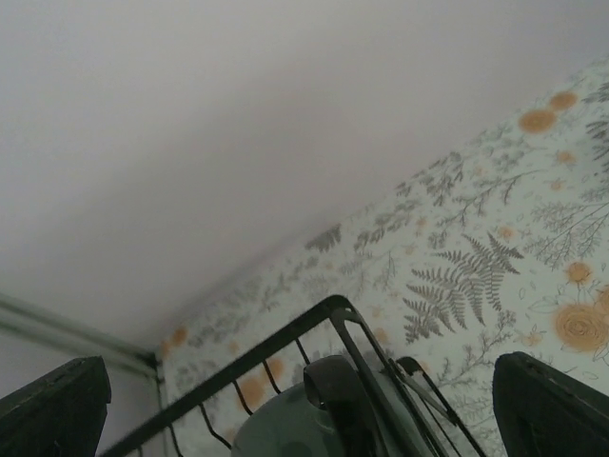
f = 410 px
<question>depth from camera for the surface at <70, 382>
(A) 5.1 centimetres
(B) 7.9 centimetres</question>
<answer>(B) 7.9 centimetres</answer>
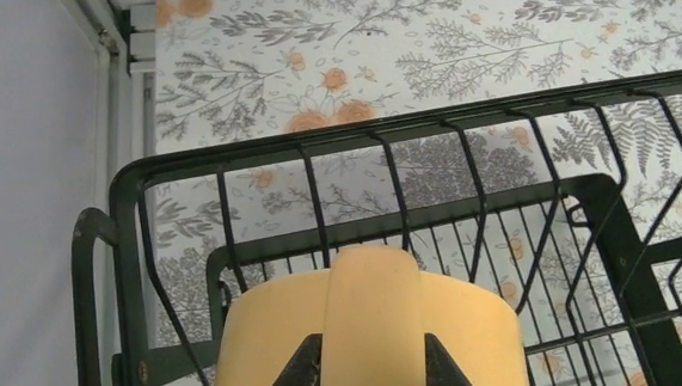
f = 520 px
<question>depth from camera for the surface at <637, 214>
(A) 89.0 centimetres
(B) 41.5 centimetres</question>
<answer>(B) 41.5 centimetres</answer>
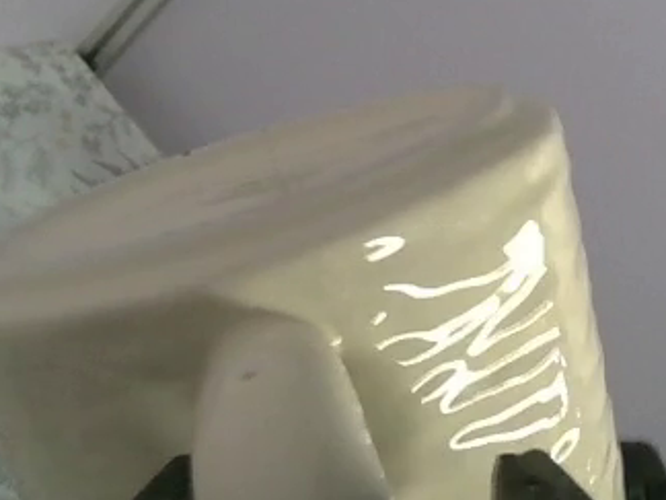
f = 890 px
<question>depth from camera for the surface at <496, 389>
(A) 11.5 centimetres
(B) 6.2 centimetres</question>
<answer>(A) 11.5 centimetres</answer>
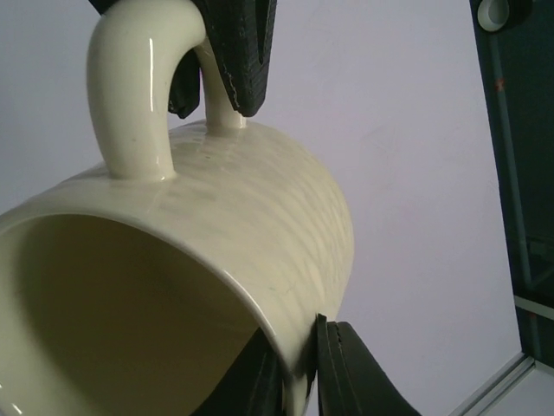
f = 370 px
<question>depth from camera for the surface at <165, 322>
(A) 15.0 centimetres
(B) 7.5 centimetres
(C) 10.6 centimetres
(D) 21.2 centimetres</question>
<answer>(A) 15.0 centimetres</answer>
